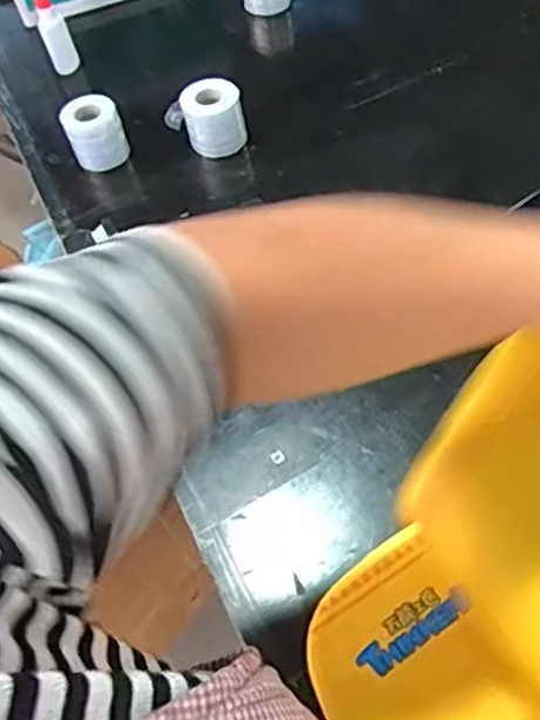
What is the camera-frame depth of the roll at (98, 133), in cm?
84.3
